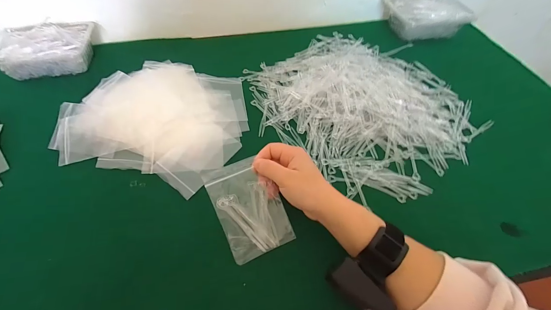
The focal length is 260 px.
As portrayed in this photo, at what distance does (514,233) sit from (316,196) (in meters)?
0.28

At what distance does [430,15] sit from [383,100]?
27.3 cm

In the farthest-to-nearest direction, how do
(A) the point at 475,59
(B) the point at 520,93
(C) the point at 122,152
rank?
(A) the point at 475,59 > (B) the point at 520,93 > (C) the point at 122,152

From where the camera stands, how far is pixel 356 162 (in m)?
0.41

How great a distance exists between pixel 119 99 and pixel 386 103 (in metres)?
0.45

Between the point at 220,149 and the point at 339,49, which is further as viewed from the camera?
the point at 339,49

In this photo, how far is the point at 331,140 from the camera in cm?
43.3

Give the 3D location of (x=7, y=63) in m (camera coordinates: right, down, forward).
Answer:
(-0.492, -0.168, 0.479)

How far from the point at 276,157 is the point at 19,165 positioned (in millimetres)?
392

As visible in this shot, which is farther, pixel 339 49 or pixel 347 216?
pixel 339 49

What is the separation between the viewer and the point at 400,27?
596mm

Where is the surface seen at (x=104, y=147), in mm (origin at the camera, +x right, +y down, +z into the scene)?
(-264, -11, 403)

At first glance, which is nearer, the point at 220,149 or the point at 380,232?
the point at 380,232

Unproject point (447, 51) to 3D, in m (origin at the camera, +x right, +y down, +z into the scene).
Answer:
(0.424, -0.254, 0.642)

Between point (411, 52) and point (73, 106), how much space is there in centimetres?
75.4

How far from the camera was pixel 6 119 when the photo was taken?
443 mm

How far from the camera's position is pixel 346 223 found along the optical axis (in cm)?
29.1

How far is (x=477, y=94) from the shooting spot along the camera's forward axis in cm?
57.0

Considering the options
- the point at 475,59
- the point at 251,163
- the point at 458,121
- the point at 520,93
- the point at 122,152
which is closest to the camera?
the point at 251,163

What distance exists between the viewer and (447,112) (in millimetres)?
471

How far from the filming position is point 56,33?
19.73 inches

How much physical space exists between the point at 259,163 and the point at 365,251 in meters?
0.16

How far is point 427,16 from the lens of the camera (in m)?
0.57
